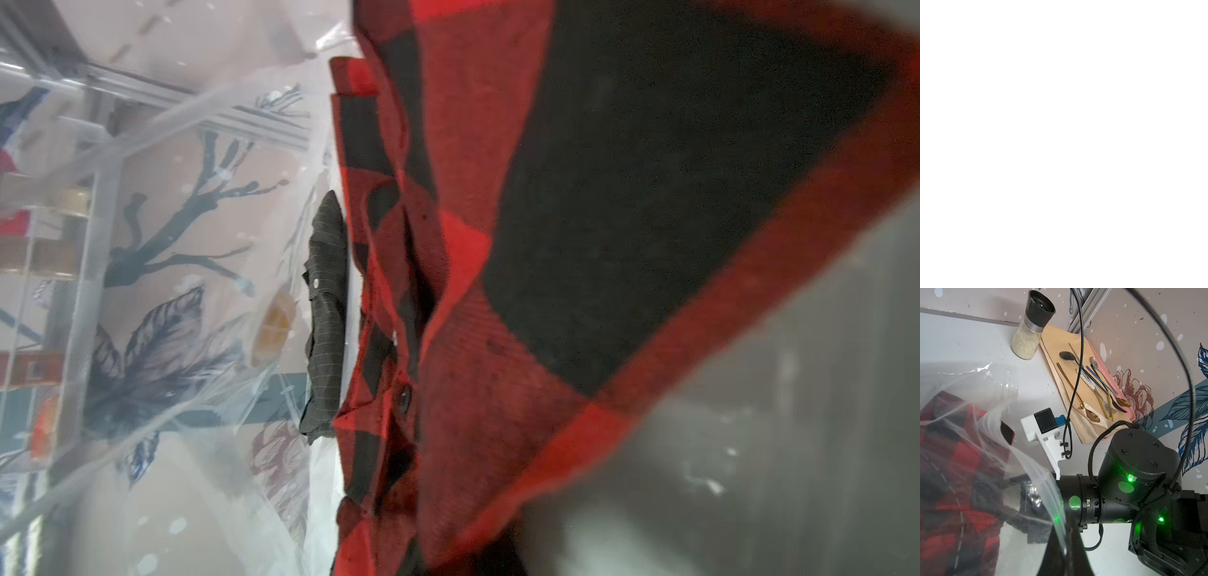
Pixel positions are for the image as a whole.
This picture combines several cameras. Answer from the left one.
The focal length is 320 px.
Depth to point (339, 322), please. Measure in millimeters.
389 millimeters

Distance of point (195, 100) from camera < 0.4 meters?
No

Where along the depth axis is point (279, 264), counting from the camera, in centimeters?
65.9 centimeters

